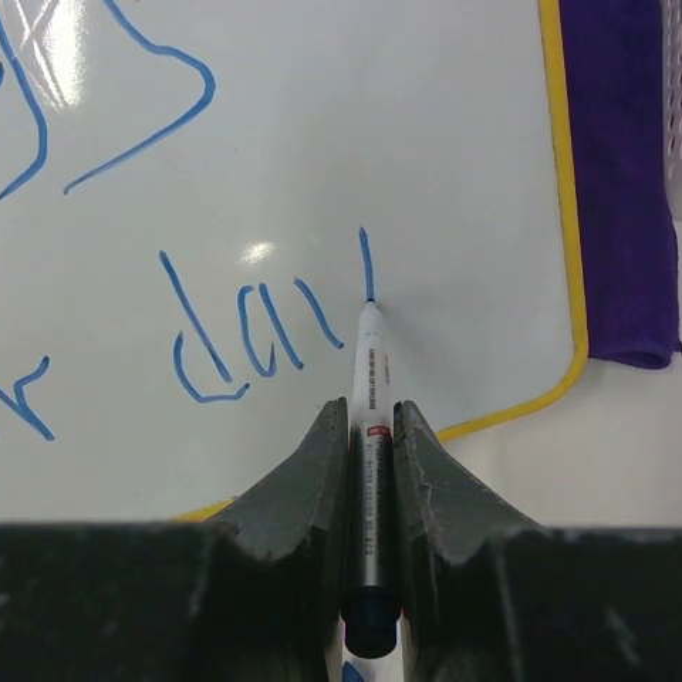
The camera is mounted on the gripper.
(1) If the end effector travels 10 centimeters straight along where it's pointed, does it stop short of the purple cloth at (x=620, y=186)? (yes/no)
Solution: Yes
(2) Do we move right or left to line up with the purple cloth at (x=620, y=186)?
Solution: Right
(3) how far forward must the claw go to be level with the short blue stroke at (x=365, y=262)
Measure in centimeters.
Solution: 7.5 centimeters
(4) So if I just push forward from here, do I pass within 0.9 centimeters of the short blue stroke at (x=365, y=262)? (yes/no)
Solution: No
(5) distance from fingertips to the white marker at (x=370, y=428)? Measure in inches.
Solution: 0.8 inches
